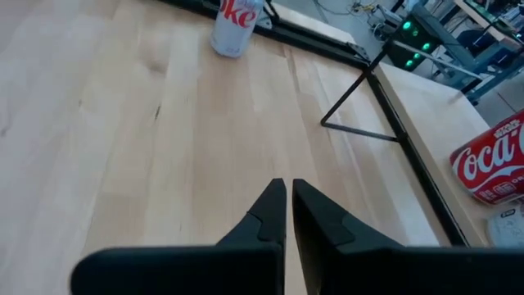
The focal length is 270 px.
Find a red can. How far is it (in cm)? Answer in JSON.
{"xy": [486, 160], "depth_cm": 24.7}
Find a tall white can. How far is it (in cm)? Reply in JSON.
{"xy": [233, 40], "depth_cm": 46.2}
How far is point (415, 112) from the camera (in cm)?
33.5
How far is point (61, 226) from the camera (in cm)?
24.0
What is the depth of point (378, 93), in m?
0.65
